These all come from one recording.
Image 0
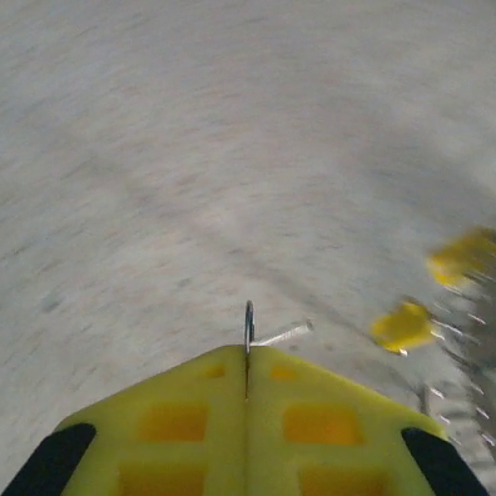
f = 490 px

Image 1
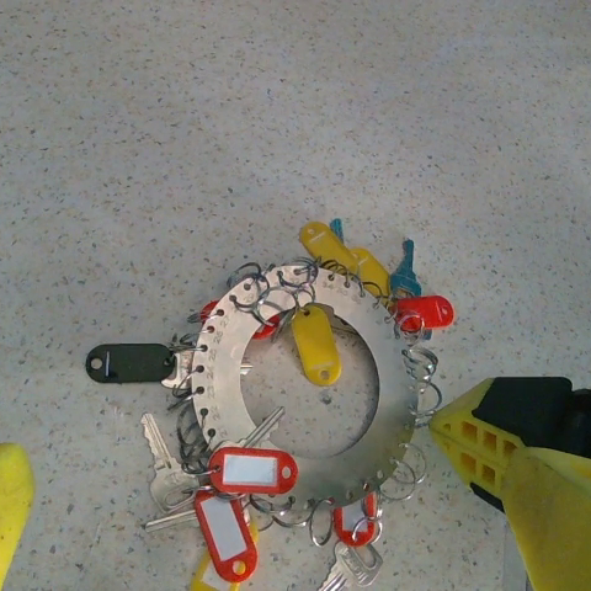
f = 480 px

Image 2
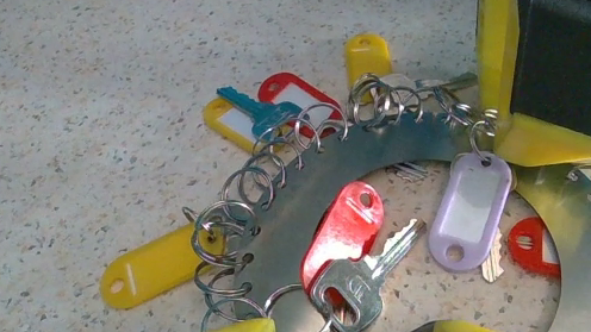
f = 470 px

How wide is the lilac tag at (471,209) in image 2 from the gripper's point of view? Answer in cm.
2.3 centimeters.
